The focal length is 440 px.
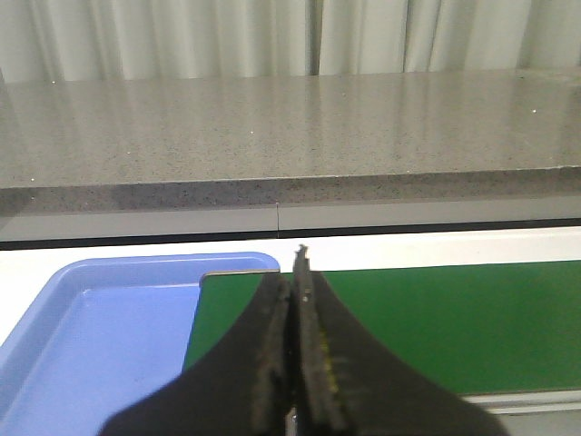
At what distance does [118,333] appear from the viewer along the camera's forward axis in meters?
0.470

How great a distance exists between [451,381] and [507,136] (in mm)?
449

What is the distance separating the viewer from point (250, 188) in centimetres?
59.5

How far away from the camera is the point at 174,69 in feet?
3.732

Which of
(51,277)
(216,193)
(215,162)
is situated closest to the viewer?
(51,277)

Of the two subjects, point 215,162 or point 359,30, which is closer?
point 215,162

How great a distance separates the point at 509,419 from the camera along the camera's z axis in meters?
0.334

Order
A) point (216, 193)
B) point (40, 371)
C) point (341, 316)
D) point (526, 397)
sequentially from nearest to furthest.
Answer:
point (341, 316) → point (526, 397) → point (40, 371) → point (216, 193)

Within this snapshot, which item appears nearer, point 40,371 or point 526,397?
point 526,397

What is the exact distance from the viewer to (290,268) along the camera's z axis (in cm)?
56.4

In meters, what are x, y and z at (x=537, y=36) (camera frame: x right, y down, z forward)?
(0.642, -0.419, 1.168)

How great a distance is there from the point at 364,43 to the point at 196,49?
0.422 metres

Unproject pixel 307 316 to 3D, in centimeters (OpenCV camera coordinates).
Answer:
(0.3, 2.5, 9.2)

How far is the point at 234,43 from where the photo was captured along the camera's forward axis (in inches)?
44.19

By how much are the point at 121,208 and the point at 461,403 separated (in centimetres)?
59.9

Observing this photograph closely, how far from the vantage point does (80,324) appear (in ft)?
1.583

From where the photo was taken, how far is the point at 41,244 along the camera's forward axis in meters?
0.630

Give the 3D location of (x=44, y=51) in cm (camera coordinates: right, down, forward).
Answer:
(-59.3, -35.1, 107.7)

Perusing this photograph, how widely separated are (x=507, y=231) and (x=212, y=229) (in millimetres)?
409

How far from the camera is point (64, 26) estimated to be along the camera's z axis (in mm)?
1040

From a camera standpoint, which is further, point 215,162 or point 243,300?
point 215,162

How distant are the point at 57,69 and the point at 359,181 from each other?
34.54 inches

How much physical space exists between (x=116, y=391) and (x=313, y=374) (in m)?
0.394
